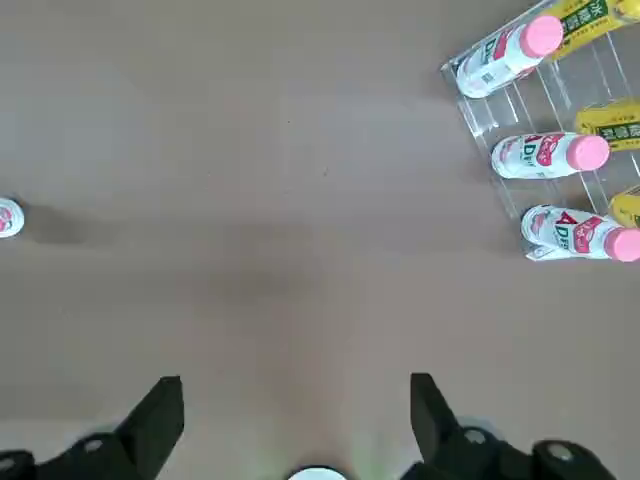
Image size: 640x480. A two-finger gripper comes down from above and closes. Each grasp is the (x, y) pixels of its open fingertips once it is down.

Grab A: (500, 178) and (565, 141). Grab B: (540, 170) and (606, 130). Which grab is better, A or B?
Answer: B

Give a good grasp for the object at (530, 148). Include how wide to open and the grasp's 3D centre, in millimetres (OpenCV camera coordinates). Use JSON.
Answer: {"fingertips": [[565, 182], [567, 125]], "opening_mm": 66, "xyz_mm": [290, -103, 456]}

